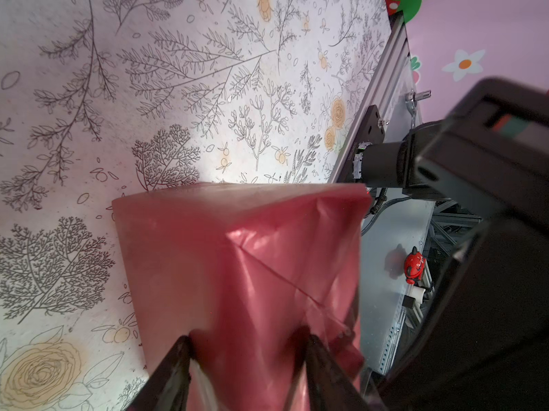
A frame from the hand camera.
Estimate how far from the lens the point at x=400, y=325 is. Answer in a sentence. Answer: Seen from the camera, the point at x=400, y=325 lies at a depth of 68.9 centimetres.
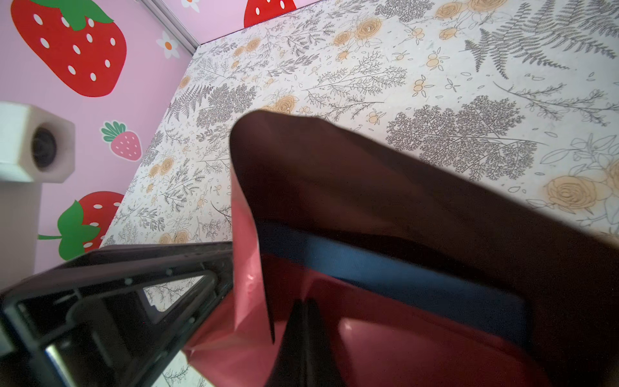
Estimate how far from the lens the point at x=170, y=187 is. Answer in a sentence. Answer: Seen from the camera, the point at x=170, y=187 lies at a depth of 41.6 centimetres.
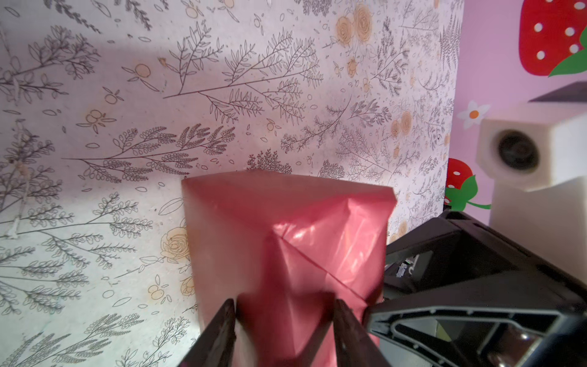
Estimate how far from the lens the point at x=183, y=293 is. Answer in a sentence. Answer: Seen from the camera, the point at x=183, y=293 lies at a depth of 18.2 centimetres.
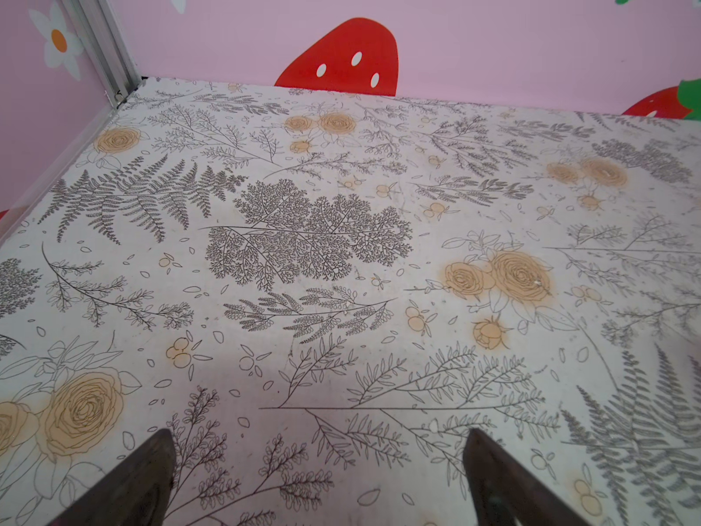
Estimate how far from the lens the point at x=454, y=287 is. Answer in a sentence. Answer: Seen from the camera, the point at x=454, y=287 lies at a depth of 21.1 centimetres.
